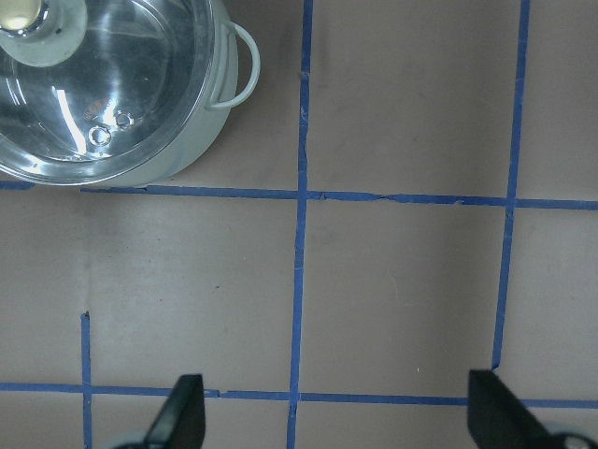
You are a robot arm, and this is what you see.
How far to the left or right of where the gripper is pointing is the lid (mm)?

Left by 213 mm

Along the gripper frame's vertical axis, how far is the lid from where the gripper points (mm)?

Up by 167 mm

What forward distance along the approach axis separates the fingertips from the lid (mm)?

Approximately 298 mm

